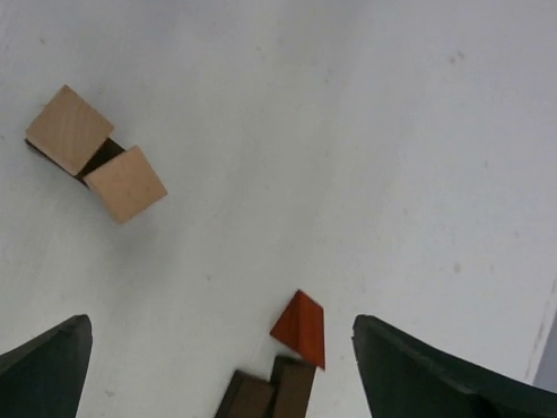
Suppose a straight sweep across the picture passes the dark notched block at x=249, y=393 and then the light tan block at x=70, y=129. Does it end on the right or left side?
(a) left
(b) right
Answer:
(a) left
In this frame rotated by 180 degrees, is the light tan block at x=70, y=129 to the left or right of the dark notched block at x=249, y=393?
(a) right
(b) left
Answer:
(a) right
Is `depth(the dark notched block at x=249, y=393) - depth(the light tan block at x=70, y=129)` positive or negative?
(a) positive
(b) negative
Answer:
(a) positive
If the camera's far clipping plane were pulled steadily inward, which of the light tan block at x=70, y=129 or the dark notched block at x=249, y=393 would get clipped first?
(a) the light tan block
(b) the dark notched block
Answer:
(b) the dark notched block
